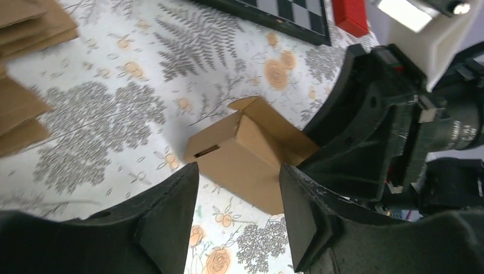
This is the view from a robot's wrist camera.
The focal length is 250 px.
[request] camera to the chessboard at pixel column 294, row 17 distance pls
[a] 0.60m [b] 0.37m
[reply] [b] 0.37m
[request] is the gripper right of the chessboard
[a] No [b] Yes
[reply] [a] No
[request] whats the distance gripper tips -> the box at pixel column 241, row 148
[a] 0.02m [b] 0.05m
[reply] [b] 0.05m
